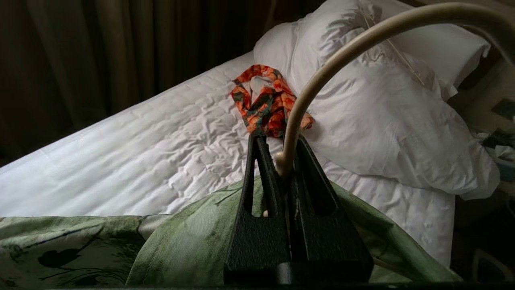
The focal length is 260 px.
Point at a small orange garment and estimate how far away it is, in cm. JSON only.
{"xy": [265, 114], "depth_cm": 96.7}
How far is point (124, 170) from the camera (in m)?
0.756
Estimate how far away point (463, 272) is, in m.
1.184
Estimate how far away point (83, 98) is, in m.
1.673
